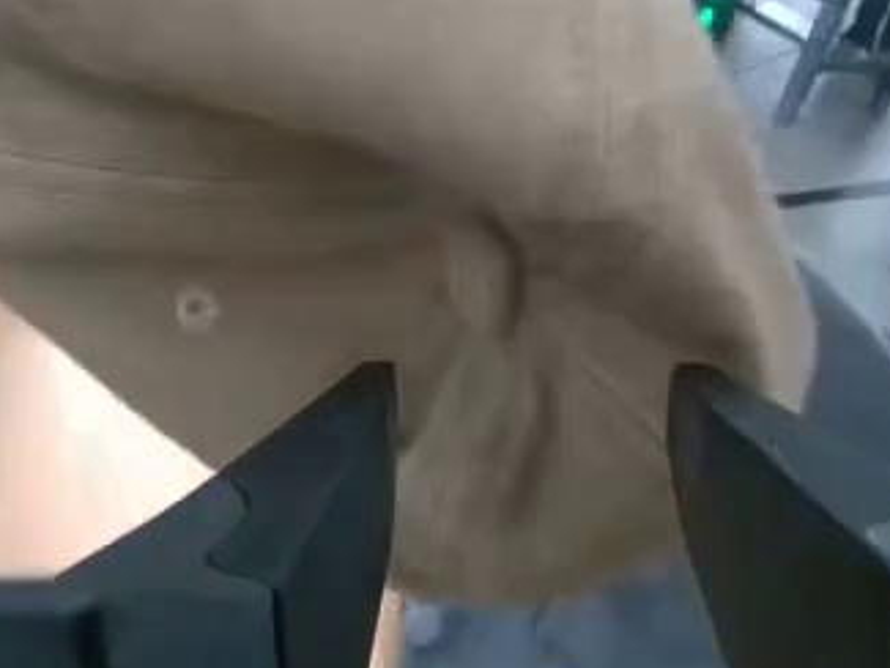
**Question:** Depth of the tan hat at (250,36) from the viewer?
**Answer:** 8.0 cm

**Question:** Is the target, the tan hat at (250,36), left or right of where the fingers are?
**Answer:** left

